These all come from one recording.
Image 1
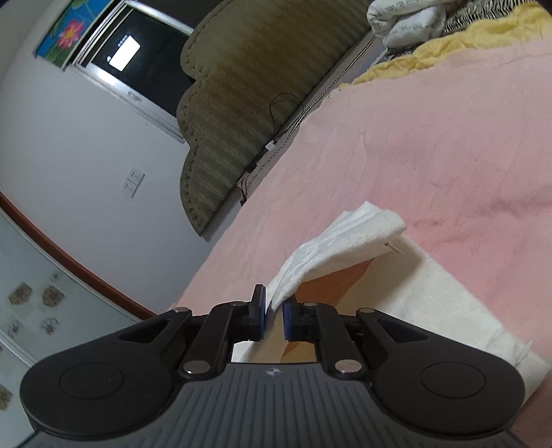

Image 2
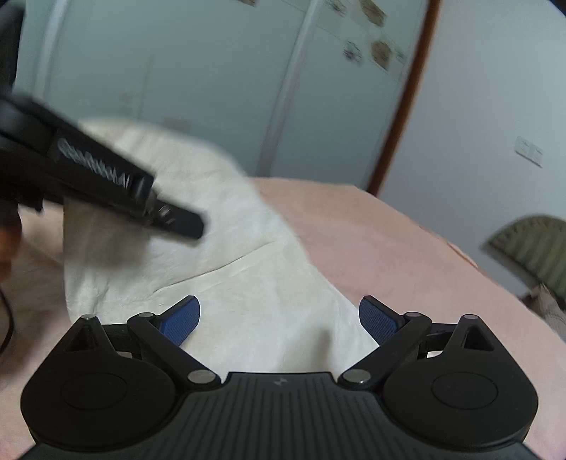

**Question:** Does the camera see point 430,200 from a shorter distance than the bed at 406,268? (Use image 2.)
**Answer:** No

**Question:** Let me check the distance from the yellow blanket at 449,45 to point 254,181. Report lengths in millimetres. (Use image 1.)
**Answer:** 931 millimetres

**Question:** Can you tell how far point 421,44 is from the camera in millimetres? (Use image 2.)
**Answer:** 1102 millimetres

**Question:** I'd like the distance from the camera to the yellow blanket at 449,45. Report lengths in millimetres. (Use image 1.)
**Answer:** 263 millimetres

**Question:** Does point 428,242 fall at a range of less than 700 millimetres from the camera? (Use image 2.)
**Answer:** Yes

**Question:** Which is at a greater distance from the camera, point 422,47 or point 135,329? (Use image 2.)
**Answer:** Point 422,47

